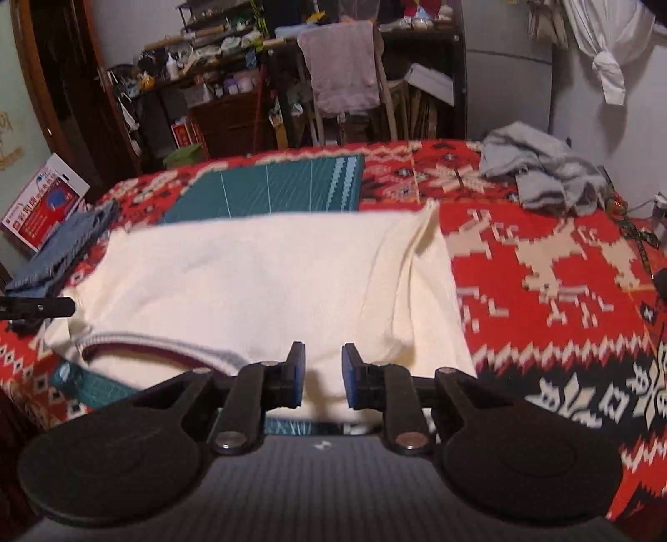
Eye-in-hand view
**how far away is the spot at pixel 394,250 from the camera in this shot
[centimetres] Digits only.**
25.8

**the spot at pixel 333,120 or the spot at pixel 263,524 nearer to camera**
spot at pixel 263,524

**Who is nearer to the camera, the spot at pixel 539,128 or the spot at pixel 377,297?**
spot at pixel 377,297

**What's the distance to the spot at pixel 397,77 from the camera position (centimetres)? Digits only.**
136.2

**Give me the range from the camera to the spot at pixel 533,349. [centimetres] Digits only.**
18.2

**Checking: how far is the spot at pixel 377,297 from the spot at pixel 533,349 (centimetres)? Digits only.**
12.7

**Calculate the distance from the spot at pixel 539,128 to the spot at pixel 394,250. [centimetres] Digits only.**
165.5

